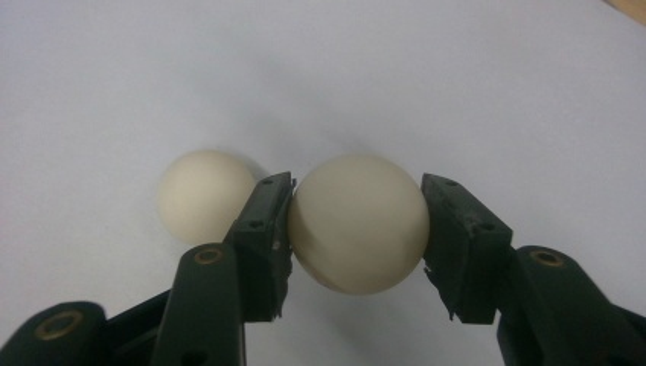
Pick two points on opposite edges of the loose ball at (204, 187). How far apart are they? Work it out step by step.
Real span ≈ 3.7 cm
Edges: (177, 236), (224, 153)
Span in pixels = √((224 - 177)² + (236 - 153)²) = 95 px
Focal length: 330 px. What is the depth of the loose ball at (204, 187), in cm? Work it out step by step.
Depth = focal length × real span / span in pixels = 330 × 3.7 / 95 = 12.9 cm
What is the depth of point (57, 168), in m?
0.15
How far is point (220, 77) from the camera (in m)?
0.18
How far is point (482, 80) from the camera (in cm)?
19.3
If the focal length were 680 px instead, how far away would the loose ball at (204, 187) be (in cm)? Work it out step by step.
Depth = focal length × real span / span in pixels = 680 × 3.7 / 95 = 26.5 cm
